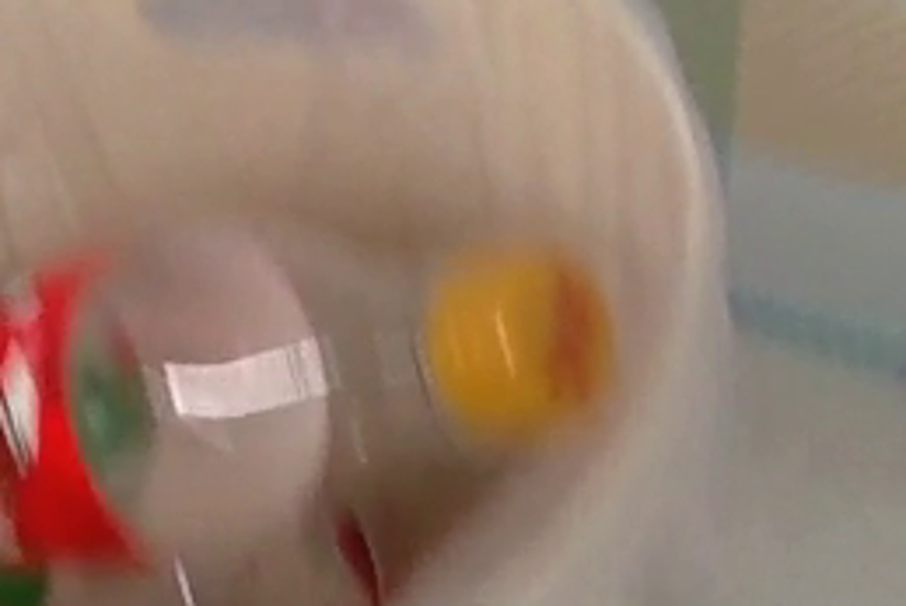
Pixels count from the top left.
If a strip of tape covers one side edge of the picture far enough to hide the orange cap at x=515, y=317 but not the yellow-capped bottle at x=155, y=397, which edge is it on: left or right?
right
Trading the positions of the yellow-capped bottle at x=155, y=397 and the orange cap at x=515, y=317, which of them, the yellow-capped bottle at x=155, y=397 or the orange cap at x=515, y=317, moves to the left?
the orange cap
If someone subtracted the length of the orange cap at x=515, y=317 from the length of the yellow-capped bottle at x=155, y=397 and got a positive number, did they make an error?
no
